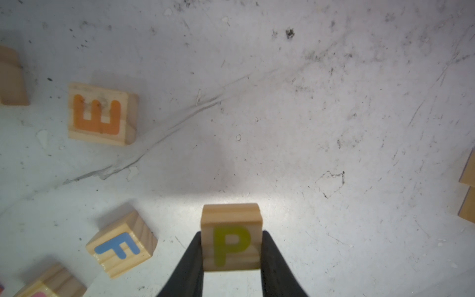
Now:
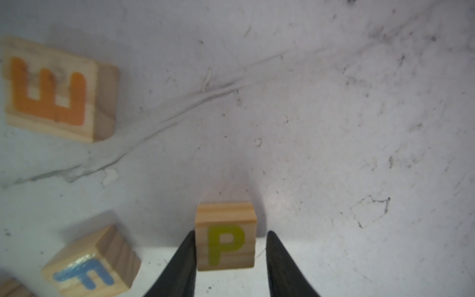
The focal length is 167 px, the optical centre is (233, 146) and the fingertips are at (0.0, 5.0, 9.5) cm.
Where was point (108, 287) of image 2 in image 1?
[135, 255]
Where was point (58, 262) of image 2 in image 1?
[98, 238]
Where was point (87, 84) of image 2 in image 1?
[121, 107]
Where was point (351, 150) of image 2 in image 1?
[307, 137]
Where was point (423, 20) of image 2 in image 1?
[341, 45]
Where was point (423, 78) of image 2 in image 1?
[349, 82]
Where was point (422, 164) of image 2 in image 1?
[363, 143]
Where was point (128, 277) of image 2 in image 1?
[149, 248]
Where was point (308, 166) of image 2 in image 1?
[278, 152]
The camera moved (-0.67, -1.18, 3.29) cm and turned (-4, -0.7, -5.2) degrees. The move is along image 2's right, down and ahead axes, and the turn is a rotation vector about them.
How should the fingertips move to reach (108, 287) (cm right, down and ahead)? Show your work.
Match in image 1: (135, 255)
Lens distortion: small
Without the rotation = (135, 255) rotated by (4, 0.7, 5.2) degrees = (133, 230)
Shift in y = 230 - 287 = -57 px
Pixels from centre = 230 - 146 = 84 px
Depth = (focal length × move down - pixels from centre × move ahead) / shift = (167 × (-1.18) - 84 × 3.29) / (-57) = (-197.06 - 276.36) / (-57) = -473.42 / (-57) = 8.3 cm
Right of the camera ≈ -6.3 cm
Down from the camera ≈ 6.6 cm
From the fingertips = (right, down, depth) - fingertips = (-6.3, 6.6, 8.3) - (0.0, 5.0, 9.5) = (-6.3, 1.6, -1.2) cm
Would closing now pinch that exact spot? no
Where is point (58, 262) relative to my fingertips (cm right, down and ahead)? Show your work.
Match in image 1: (98, 238)
Lens distortion: small
Without the rotation = (98, 238) rotated by (4, 0.7, 5.2) degrees = (99, 211)
Shift in y = 211 - 262 = -51 px
Pixels from centre = 211 - 146 = 65 px
Depth = (focal length × move down - pixels from centre × move ahead) / shift = (167 × (-1.18) - 65 × 3.29) / (-51) = (-197.06 - 213.85) / (-51) = -410.91 / (-51) = 8.1 cm
Right of the camera ≈ -8.5 cm
Down from the camera ≈ 5.3 cm
From the fingertips = (right, down, depth) - fingertips = (-8.5, 5.3, 8.1) - (0.0, 5.0, 9.5) = (-8.5, 0.3, -1.4) cm
Would closing now pinch that exact spot? no
